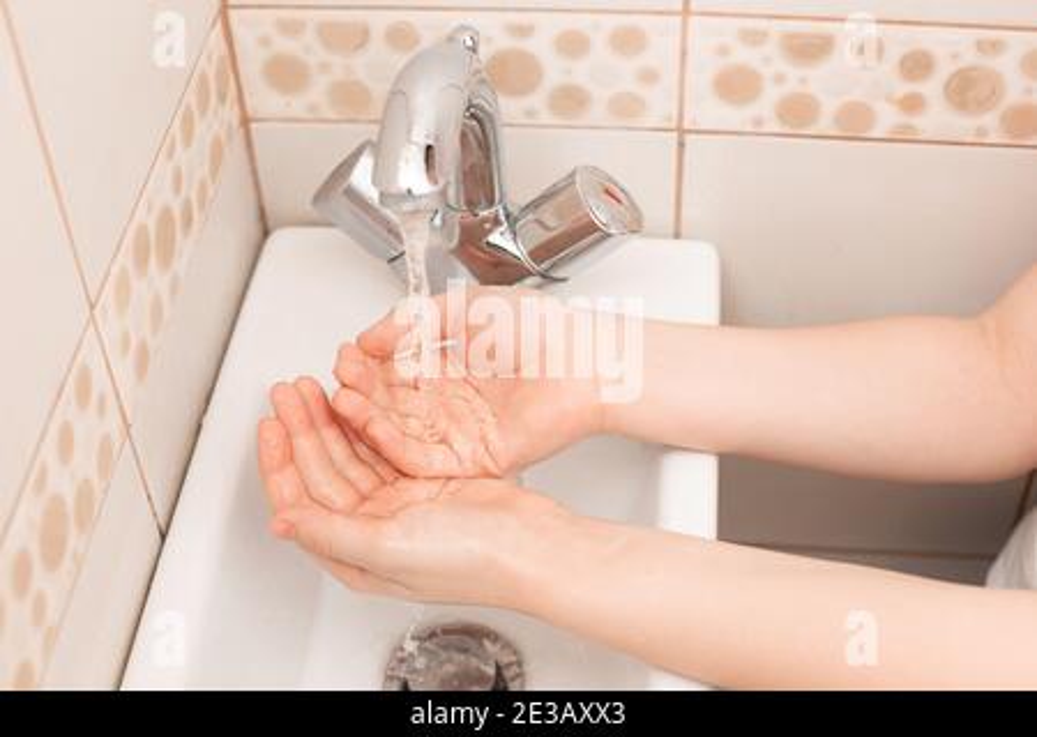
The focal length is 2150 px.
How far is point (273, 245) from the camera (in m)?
1.122
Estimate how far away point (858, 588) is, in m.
0.926
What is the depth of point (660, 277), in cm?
110.7
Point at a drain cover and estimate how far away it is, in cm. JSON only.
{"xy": [455, 662], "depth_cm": 103.7}
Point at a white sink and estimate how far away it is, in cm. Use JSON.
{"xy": [303, 606], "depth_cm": 103.1}
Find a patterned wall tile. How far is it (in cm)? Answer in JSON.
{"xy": [510, 51], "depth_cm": 106.4}
